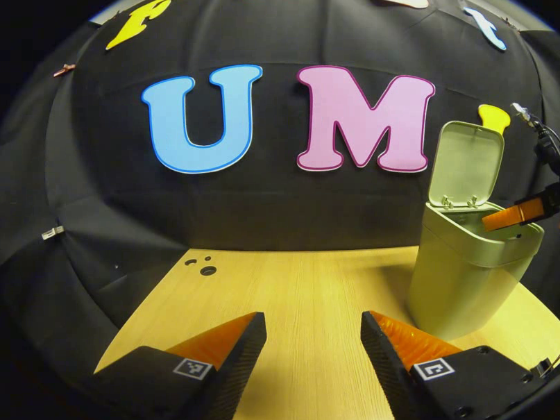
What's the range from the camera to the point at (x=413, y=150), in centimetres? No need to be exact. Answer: 48 centimetres.
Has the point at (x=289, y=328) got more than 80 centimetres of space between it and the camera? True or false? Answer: False.
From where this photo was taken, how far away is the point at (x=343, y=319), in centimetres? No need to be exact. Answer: 41 centimetres.
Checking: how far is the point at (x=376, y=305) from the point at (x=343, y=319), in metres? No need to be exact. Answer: 0.10 metres.
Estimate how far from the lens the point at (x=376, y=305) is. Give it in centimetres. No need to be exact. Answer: 44 centimetres.
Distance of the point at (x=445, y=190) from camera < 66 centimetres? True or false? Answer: True.
